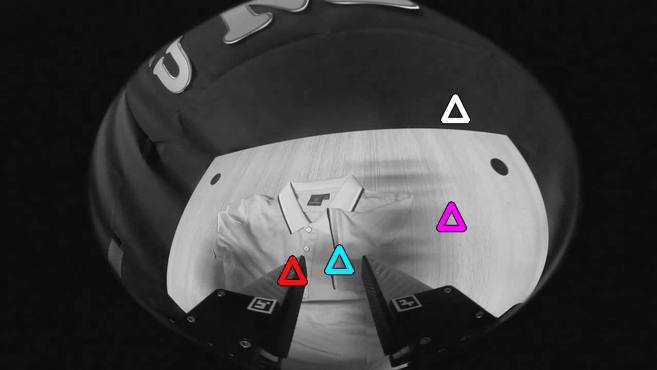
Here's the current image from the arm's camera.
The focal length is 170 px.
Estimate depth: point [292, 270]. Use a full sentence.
Seen from the camera, point [292, 270] lies at a depth of 4.5 in.

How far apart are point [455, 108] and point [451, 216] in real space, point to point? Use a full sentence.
The vector from point [455, 108] to point [451, 216] has a length of 10.4 in.

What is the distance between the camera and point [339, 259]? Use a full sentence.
The camera sees point [339, 259] at a depth of 8.5 in.

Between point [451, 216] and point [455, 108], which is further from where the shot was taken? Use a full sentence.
In terms of distance to the camera, between point [455, 108] and point [451, 216] the larger belongs to point [455, 108].

